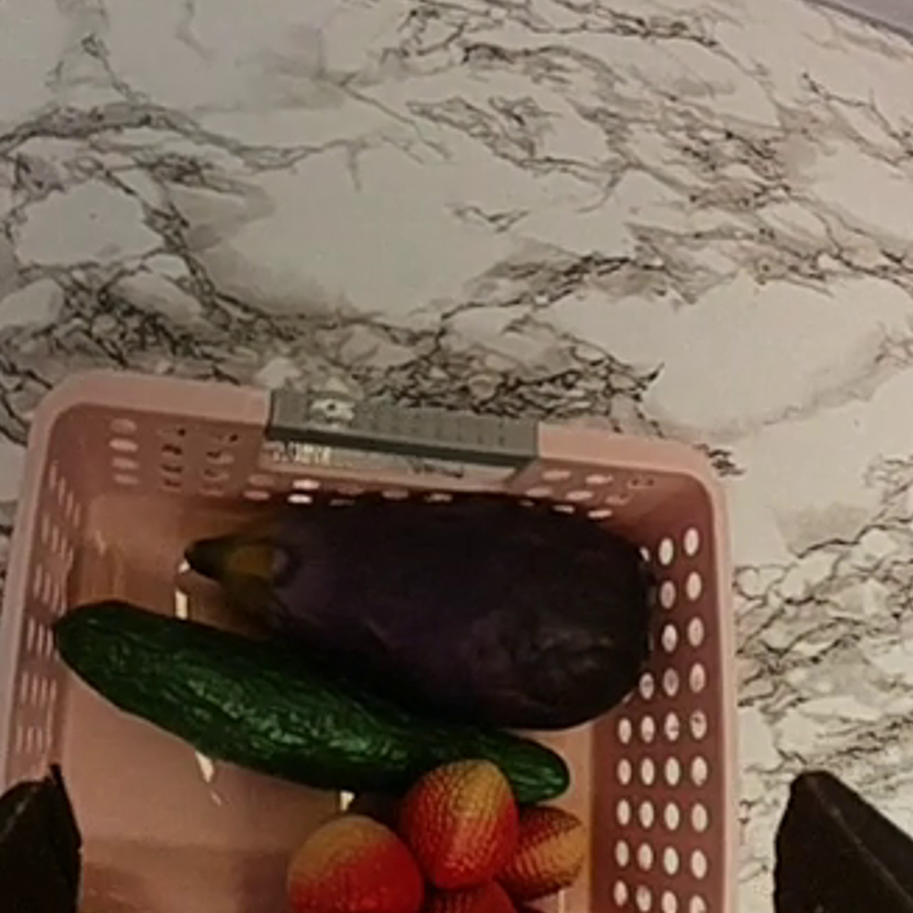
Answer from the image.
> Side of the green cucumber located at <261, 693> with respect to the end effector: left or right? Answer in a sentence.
In the photo, the green cucumber located at <261, 693> is found to the left of the gripper.
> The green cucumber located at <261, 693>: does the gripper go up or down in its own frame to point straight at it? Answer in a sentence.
To aim directly at the green cucumber located at <261, 693>, the end effector must shift, in its own frame, down.
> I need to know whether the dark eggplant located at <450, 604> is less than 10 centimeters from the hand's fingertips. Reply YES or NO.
NO
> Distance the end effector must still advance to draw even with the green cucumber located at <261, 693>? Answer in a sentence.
Only counting the approach direction, the green cucumber located at <261, 693> is forward of the fingertip plane by 13.6 centimeters.
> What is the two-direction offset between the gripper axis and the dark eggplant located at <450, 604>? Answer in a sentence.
Aligning the claw with the dark eggplant located at <450, 604> in gripper coordinates takes 0.9 centimeters right and 9.5 centimeters down.
